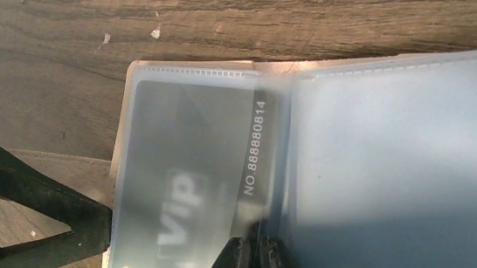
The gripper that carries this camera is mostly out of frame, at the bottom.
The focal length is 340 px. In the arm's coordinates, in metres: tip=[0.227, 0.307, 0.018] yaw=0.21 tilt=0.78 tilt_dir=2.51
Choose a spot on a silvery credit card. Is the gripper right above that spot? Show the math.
Silvery credit card: pixel (196, 170)
Where the gripper would land: (255, 259)
Error right in the picture ≈ -0.019 m
Error up in the picture ≈ 0.025 m
Picture right, in the arm's axes = (cos(yaw), sin(yaw)) = (cos(0.21), sin(0.21)) = (0.978, 0.208)
Picture up, in the arm's axes = (-sin(yaw), cos(yaw)) = (-0.208, 0.978)
Move = error right × picture right + error up × picture up = -0.019 × (0.978, 0.208) + 0.025 × (-0.208, 0.978) = (-0.024, 0.020) m
Target = tip + move = (0.227, 0.307) + (-0.024, 0.020) = (0.203, 0.327) m
Length of the move = √((-0.024)² + 0.020²) = 0.031 m
Lined up (within 0.02 m)? 0.031 ≥ 0.02, so no
